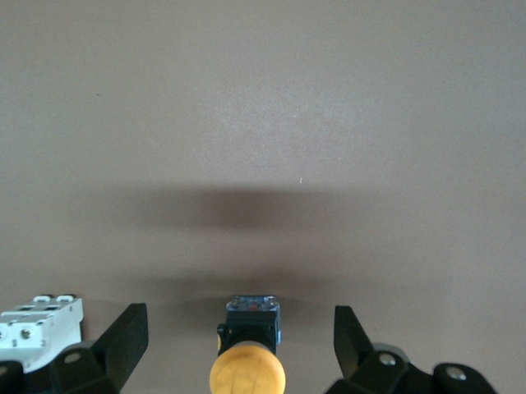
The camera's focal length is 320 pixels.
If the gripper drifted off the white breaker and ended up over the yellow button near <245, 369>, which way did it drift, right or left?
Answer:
right
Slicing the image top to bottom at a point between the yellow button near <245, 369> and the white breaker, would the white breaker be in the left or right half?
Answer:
left
